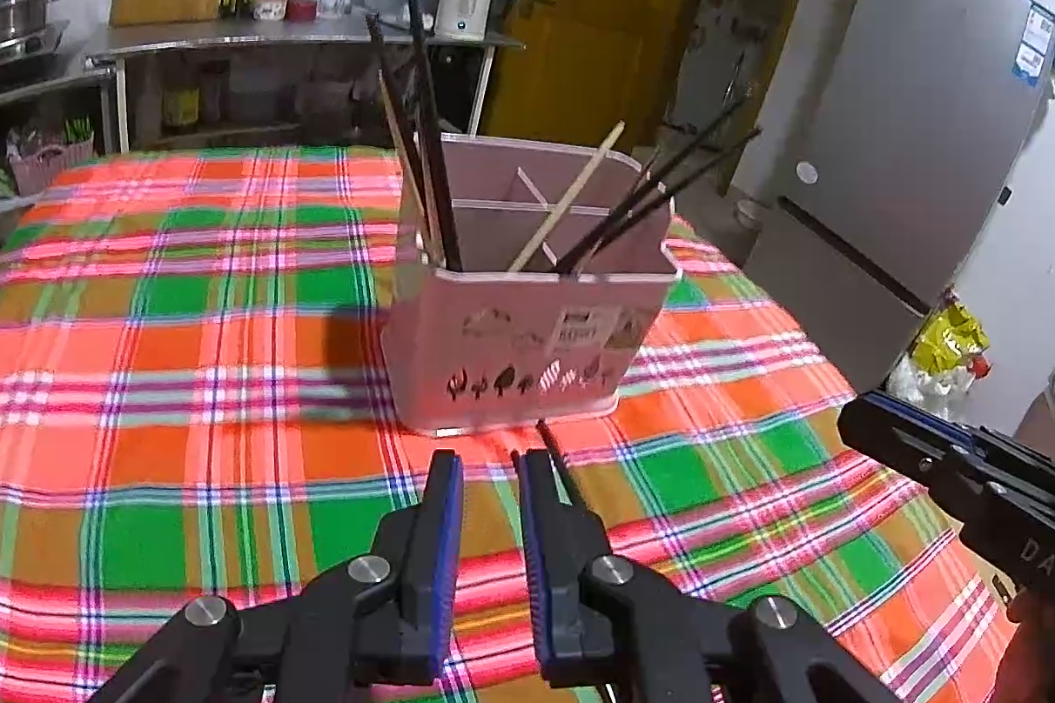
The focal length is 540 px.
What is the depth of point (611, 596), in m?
0.072
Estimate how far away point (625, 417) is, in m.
0.348
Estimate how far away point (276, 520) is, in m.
0.236
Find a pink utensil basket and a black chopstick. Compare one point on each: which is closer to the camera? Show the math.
Pink utensil basket: pixel (485, 344), depth ≈ 27.6 cm
Black chopstick: pixel (426, 113), depth ≈ 20.0 cm
Depths: 20.0 < 27.6
Closer to the camera: black chopstick
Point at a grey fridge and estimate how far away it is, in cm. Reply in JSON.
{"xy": [901, 164], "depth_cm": 89.9}
